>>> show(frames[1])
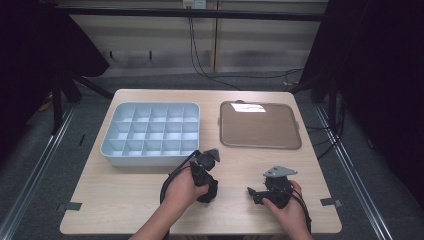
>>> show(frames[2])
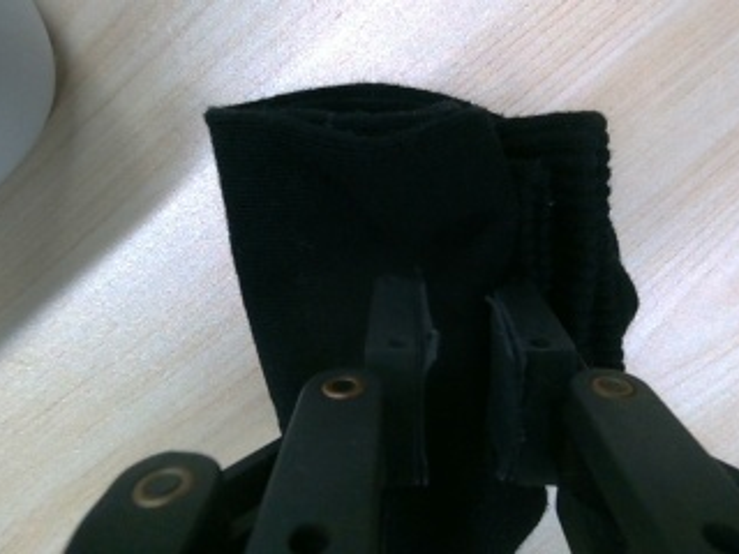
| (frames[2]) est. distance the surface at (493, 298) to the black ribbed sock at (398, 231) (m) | 0.022 |
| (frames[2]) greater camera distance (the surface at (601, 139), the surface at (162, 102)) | surface at (162, 102) |
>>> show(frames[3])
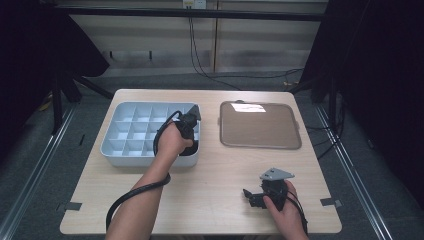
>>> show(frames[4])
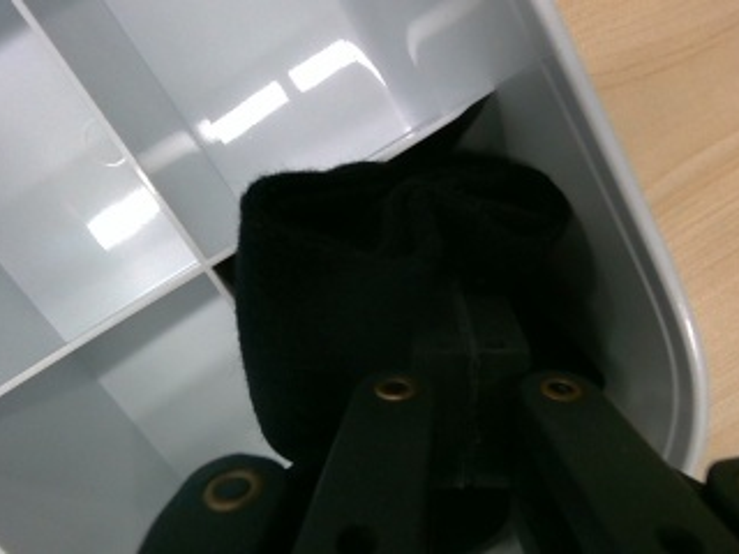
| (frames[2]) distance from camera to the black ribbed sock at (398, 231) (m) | 0.094 |
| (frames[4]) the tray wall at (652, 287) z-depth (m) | 0.068 |
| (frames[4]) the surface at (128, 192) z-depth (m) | 0.136 |
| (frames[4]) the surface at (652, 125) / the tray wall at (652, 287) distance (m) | 0.100 |
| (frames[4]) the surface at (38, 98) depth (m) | 0.130 |
